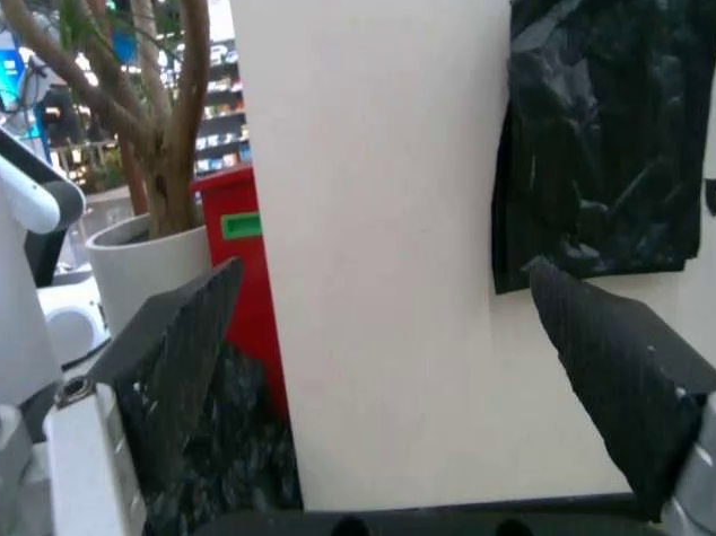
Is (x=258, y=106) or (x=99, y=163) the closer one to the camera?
(x=258, y=106)

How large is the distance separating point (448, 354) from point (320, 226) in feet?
0.946

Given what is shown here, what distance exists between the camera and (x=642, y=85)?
1.682ft

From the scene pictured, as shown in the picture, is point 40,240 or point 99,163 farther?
point 99,163

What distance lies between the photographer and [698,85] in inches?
20.37

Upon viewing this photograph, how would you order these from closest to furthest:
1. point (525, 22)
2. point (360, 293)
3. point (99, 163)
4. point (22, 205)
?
1. point (525, 22)
2. point (360, 293)
3. point (22, 205)
4. point (99, 163)

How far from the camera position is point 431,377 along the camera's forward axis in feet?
2.211

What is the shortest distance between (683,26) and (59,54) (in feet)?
3.564

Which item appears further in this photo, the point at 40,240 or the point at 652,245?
the point at 40,240

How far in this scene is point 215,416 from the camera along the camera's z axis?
662mm

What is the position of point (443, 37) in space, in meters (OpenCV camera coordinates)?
(0.126, -0.255, 0.543)

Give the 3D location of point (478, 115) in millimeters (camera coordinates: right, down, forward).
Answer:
(185, -176, 567)

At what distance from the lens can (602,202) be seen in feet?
1.807

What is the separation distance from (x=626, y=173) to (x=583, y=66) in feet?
0.457

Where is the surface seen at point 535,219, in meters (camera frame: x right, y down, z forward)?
(0.268, -0.055, 0.555)

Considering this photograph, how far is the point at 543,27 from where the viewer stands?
0.493 m

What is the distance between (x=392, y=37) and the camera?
54.6 centimetres

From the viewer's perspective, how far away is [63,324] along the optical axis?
143.3 cm

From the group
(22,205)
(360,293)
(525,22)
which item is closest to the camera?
(525,22)

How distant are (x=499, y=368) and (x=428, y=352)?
0.132 metres

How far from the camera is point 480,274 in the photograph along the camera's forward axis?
0.625 metres

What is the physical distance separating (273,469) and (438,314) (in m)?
0.394

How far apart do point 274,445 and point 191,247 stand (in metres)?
0.376
